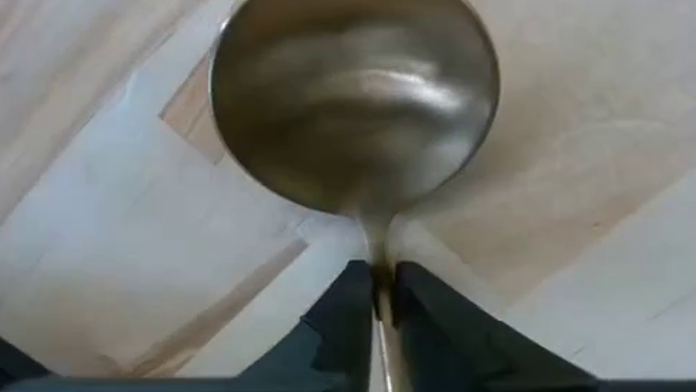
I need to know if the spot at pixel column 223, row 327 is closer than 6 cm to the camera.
nope
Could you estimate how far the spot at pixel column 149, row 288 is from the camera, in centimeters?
13.3 cm
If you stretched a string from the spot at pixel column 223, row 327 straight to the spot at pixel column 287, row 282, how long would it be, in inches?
1.0 in
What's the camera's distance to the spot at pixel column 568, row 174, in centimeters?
10.7 cm
